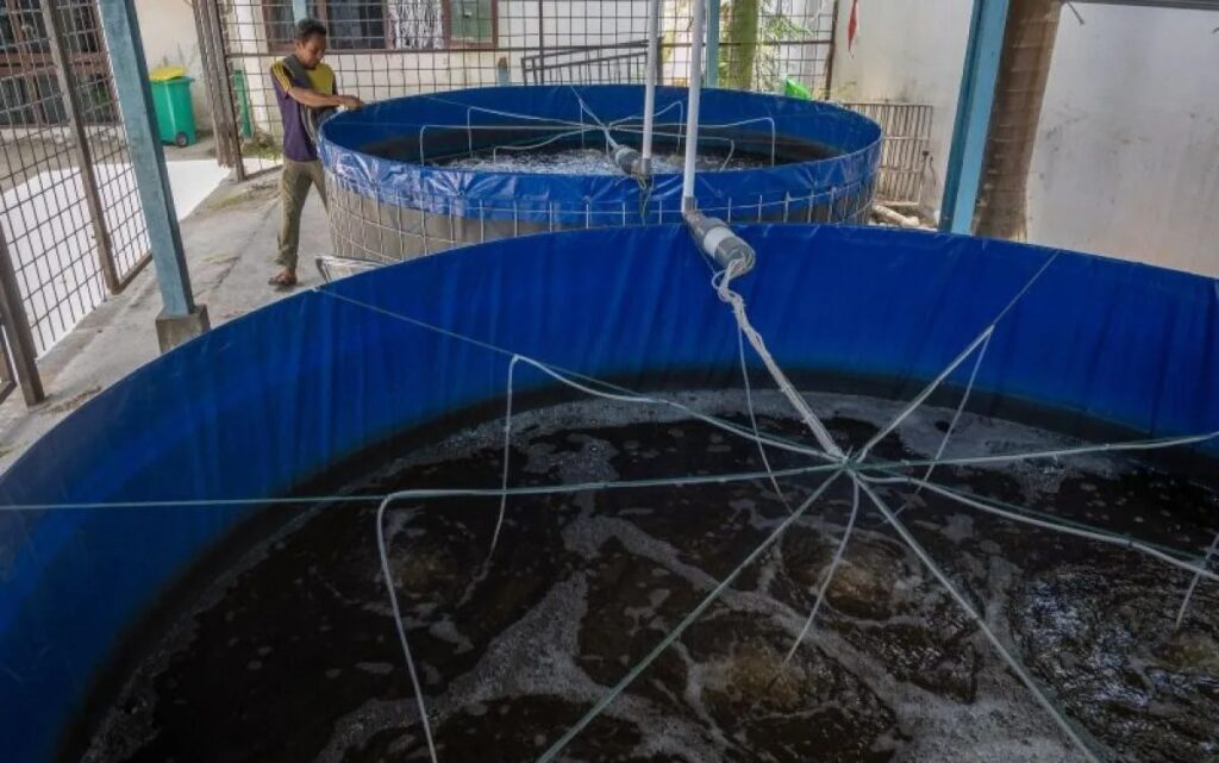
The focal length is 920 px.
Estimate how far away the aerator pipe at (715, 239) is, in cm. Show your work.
Opposite edges: (685, 213), (750, 271)
Actual span ~ 36.6 cm
Span in pixels = sqrt((750 - 685)**2 + (271 - 213)**2) = 87 px
Depth = focal length * actual span / span in pixels = 920 * 36.6 / 87 = 387.0 cm
